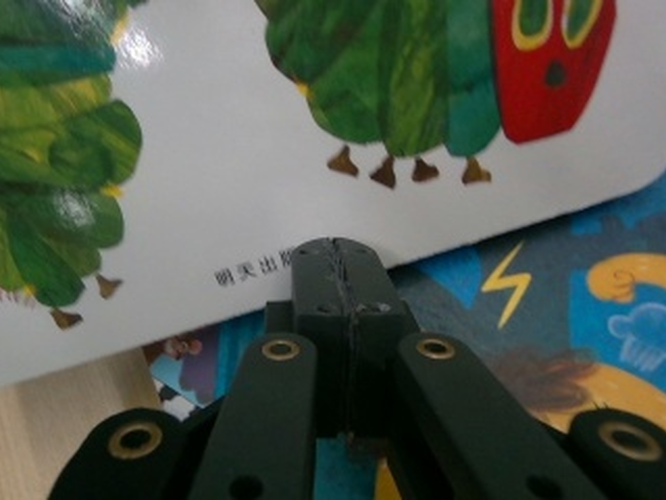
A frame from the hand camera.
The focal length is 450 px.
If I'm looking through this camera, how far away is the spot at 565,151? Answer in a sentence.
The z-distance from the camera to the spot at 565,151 is 11.2 centimeters.
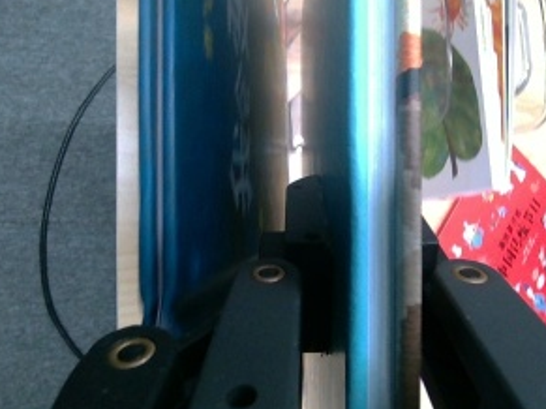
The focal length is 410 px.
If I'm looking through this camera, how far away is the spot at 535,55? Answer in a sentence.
The z-distance from the camera to the spot at 535,55 is 30.8 centimeters.
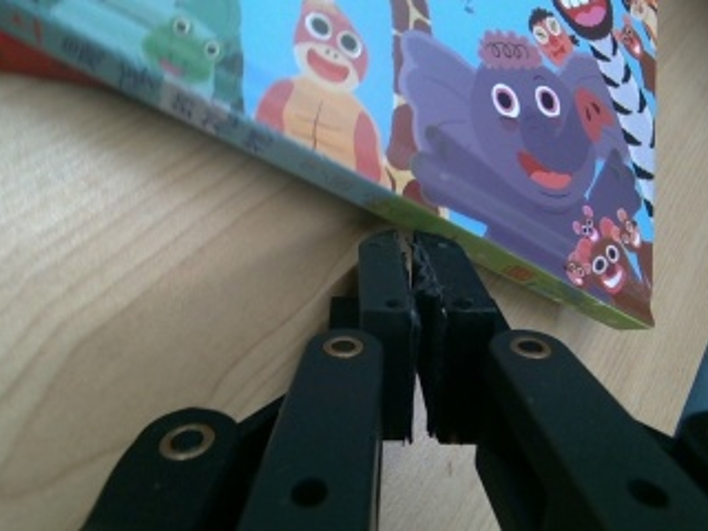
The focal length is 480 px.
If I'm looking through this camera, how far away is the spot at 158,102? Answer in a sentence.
The z-distance from the camera to the spot at 158,102 is 8.6 centimeters.
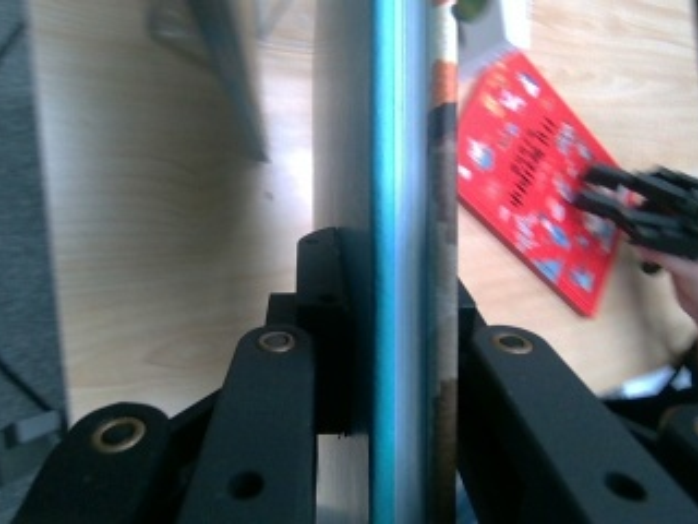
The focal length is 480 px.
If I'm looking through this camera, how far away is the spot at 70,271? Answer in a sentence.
The z-distance from the camera to the spot at 70,271 is 27.6 centimeters.
